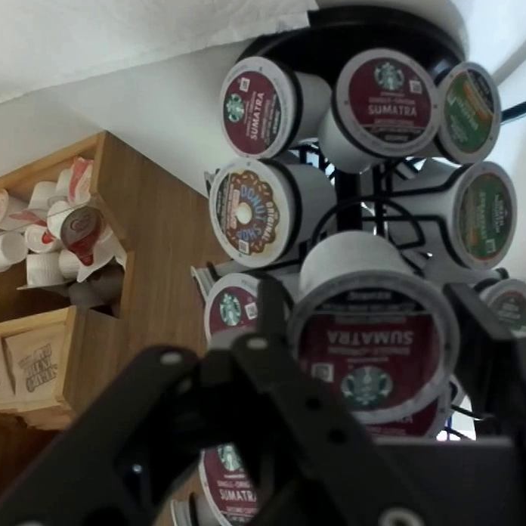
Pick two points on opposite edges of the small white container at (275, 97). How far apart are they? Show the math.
Actual span ≈ 5.4 cm
Edge pixels: (221, 95), (317, 129)
Span in the image = √((317 − 221)² + (129 − 95)²) = 102 px
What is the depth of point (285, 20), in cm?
28.6
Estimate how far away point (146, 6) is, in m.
0.28
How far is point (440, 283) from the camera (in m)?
0.25
